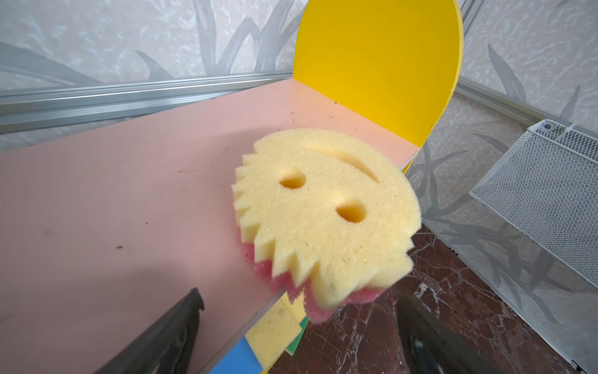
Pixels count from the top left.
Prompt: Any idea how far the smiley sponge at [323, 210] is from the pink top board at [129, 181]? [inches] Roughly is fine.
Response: Roughly 5 inches

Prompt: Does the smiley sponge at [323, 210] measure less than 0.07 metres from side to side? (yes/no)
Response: No

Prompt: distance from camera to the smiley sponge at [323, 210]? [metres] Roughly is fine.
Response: Roughly 0.10 metres

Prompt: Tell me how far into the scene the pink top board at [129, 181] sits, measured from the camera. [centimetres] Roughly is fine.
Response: Roughly 15 centimetres

